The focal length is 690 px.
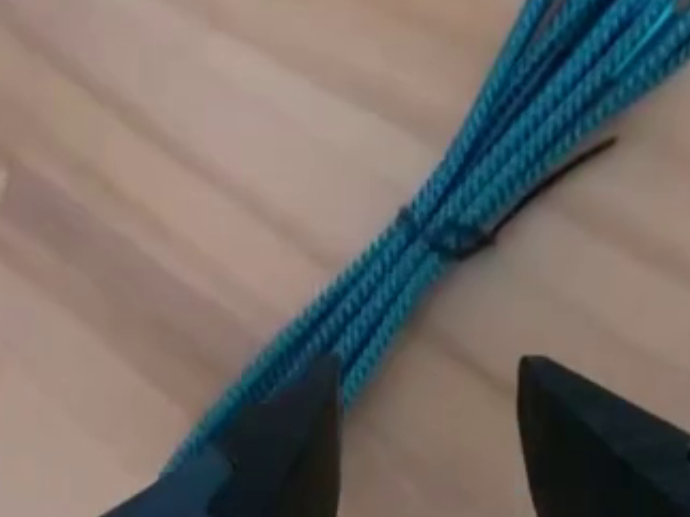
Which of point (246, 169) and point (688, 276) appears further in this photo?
point (246, 169)

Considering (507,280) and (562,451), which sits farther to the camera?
(507,280)

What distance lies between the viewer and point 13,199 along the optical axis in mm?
190

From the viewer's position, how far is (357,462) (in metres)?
0.158

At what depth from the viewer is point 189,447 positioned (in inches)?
6.62

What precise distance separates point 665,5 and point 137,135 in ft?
0.410

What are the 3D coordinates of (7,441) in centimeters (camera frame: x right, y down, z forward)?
(-9.1, 4.9, 18.9)

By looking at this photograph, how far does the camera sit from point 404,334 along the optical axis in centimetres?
15.5

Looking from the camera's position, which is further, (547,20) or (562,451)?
(547,20)

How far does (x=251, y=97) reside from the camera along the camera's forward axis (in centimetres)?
16.8

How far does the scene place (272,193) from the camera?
6.52 inches

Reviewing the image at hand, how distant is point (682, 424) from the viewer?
0.136 metres

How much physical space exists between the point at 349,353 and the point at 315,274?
0.021 metres

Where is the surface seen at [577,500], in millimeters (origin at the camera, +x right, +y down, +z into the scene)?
(28, 29, 81)

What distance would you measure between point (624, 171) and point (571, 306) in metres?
0.030

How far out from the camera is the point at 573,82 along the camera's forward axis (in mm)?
137

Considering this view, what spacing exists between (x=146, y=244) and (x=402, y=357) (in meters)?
0.071
